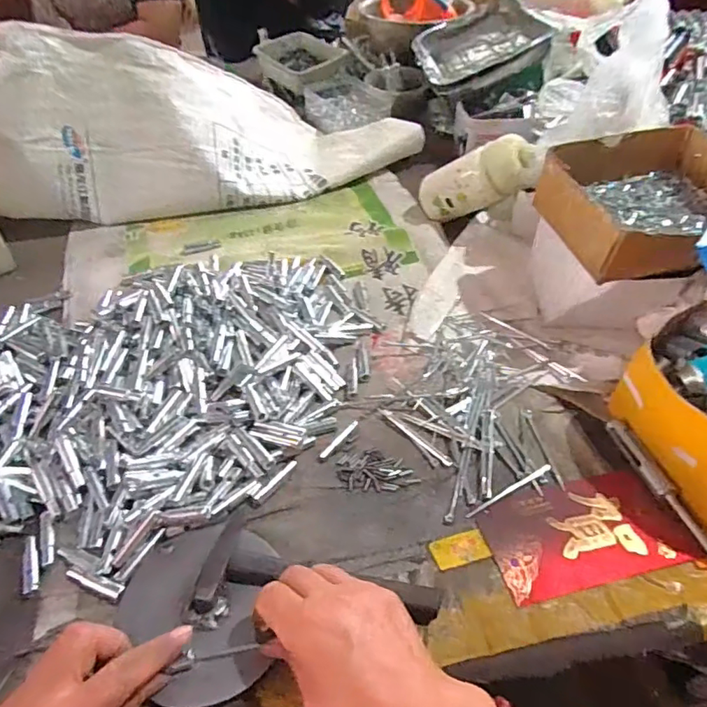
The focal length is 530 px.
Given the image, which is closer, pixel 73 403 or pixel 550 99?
pixel 73 403

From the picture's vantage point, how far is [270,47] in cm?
113.5

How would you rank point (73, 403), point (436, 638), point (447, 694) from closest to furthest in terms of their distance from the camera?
1. point (447, 694)
2. point (436, 638)
3. point (73, 403)

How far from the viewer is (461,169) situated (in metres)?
0.68

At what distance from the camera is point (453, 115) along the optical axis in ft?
3.06

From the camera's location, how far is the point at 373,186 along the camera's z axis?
832 mm

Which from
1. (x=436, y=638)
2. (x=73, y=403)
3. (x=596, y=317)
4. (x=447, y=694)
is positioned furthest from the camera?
(x=596, y=317)

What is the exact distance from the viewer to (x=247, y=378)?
541 millimetres

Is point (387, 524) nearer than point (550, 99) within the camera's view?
Yes

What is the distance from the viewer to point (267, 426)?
492 mm

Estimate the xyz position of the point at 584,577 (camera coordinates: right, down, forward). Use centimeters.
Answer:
(17.6, 17.1, 40.3)

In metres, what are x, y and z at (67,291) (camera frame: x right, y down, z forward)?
(-0.357, -0.077, 0.655)

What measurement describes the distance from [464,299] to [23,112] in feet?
1.88

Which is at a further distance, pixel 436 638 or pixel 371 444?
pixel 371 444

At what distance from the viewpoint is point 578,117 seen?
1.934 feet

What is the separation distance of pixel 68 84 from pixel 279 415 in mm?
500

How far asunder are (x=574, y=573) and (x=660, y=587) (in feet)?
0.20

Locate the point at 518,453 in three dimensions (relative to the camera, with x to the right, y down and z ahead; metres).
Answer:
(0.149, 0.091, 0.484)

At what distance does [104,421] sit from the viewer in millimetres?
492

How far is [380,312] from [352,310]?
0.03 meters

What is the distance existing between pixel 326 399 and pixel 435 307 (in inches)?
7.59

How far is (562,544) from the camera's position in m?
0.42

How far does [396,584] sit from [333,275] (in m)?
0.39
